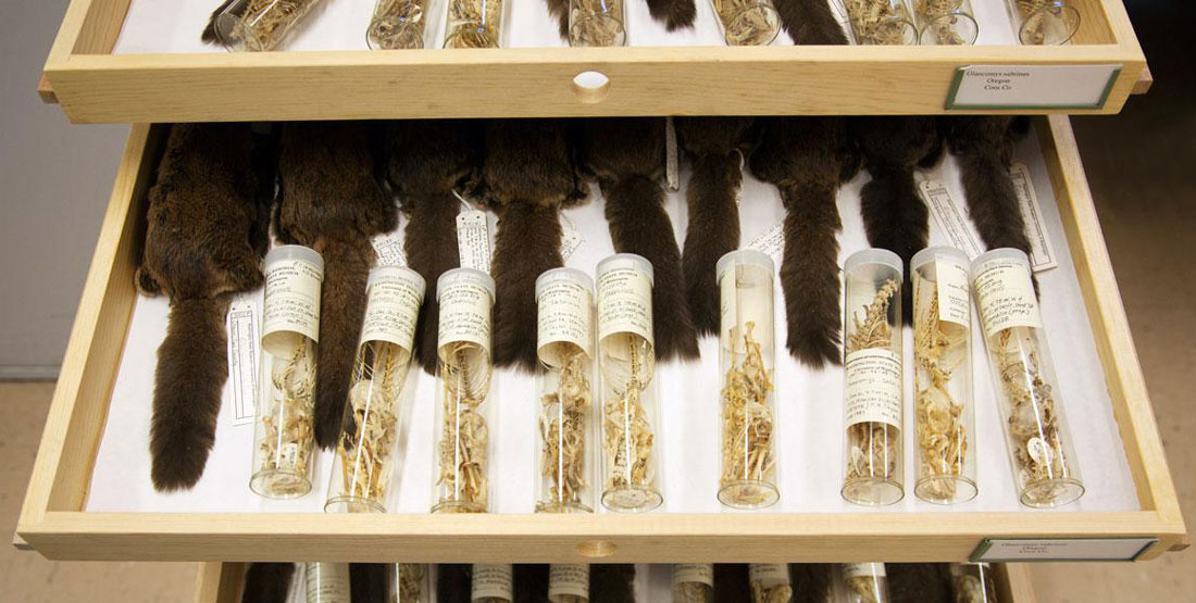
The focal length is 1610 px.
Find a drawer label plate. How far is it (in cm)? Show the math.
Pixel: (1032, 86)
Edge pixels: (947, 91), (1116, 80)
Size in the image = √((1116 − 947)² + (91 − 80)²) = 169 px
Physical size ≈ 8.2 cm
Distance = focal length × physical size ÷ size in the image = 1610 × 8.2 ÷ 169 = 78.1 cm
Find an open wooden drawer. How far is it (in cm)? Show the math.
Pixel: (561, 534)
Edge pixels: (42, 459), (1156, 450)
Size in the image = √((1156 − 42)² + (459 − 450)²) = 1114 px
Physical size ≈ 52.5 cm
Distance = focal length × physical size ÷ size in the image = 1610 × 52.5 ÷ 1114 = 75.9 cm
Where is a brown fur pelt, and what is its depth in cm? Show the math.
Pixel: (199, 281)
Edge pixels: (174, 490), (216, 124)
Size in the image = √((216 − 174)² + (490 − 124)²) = 368 px
Physical size ≈ 19.8 cm
Distance = focal length × physical size ÷ size in the image = 1610 × 19.8 ÷ 368 = 86.6 cm
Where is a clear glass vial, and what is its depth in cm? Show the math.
Pixel: (1024, 380)
Edge pixels: (995, 251), (1053, 506)
Size in the image = √((1053 − 995)² + (506 − 251)²) = 262 px
Physical size ≈ 13.3 cm
Distance = focal length × physical size ÷ size in the image = 1610 × 13.3 ÷ 262 = 81.7 cm
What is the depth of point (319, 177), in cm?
89.4
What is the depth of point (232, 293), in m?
0.88
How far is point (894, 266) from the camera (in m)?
0.84
